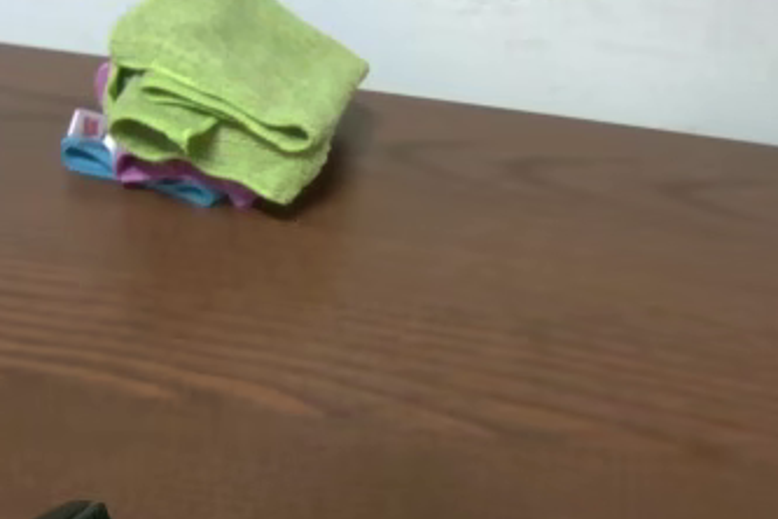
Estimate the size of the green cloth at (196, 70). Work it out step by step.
Actual size ≈ 13.3 cm
Edge pixels: (122, 20), (326, 157)
Apparent size = √((326 − 122)² + (157 − 20)²) = 246 px
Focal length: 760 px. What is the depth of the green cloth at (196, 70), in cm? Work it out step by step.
Depth = focal length × actual size ÷ apparent size = 760 × 13.3 ÷ 246 = 41.1 cm
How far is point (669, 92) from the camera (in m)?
0.62
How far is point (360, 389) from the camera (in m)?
0.34
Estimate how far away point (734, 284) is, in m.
0.45
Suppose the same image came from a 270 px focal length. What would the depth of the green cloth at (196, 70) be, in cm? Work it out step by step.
Depth = focal length × actual size ÷ apparent size = 270 × 13.3 ÷ 246 = 14.6 cm
